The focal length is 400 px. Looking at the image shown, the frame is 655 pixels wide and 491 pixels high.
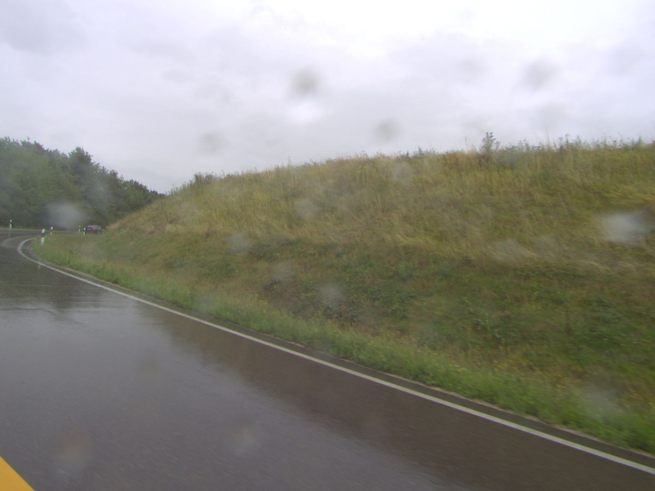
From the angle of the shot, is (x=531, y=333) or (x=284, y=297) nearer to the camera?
(x=531, y=333)

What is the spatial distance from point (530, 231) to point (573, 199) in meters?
2.05

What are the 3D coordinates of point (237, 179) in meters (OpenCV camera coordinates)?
(-6.47, -4.58, 29.00)

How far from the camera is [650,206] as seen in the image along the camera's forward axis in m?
10.6

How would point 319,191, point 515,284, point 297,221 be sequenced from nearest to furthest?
point 515,284 → point 297,221 → point 319,191

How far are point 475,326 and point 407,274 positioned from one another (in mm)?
2584

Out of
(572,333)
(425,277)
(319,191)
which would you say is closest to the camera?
(572,333)

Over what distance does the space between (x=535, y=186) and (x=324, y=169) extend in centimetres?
1036

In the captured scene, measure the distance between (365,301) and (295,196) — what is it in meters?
9.93

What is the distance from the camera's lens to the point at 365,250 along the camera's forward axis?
1273 centimetres

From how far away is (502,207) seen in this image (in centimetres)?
1274

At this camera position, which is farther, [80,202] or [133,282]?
[80,202]

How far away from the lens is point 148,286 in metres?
11.1

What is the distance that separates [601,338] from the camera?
7.66m

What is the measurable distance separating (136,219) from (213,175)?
7025mm

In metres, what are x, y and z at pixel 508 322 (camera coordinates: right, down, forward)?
(3.86, 1.58, 8.64)

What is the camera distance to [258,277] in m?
12.9

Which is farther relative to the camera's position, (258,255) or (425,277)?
(258,255)

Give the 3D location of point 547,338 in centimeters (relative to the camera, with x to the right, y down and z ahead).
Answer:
(437, 177, 805)

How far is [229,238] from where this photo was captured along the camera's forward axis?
16976 mm

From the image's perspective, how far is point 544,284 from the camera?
9.38 m

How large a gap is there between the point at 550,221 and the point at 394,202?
533 centimetres

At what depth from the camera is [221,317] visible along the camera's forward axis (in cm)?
850
